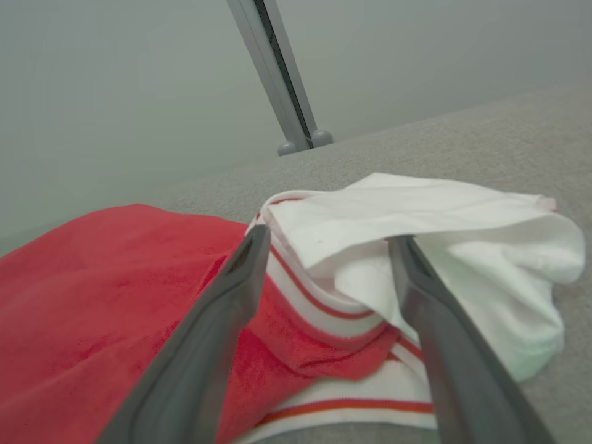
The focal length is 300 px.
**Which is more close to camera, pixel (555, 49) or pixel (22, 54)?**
pixel (555, 49)

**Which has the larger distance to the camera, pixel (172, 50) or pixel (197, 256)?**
pixel (172, 50)

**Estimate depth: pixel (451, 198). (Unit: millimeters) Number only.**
114

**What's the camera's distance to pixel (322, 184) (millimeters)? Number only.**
232

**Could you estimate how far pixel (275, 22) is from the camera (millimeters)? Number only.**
470

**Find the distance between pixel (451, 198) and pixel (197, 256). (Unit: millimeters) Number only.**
133

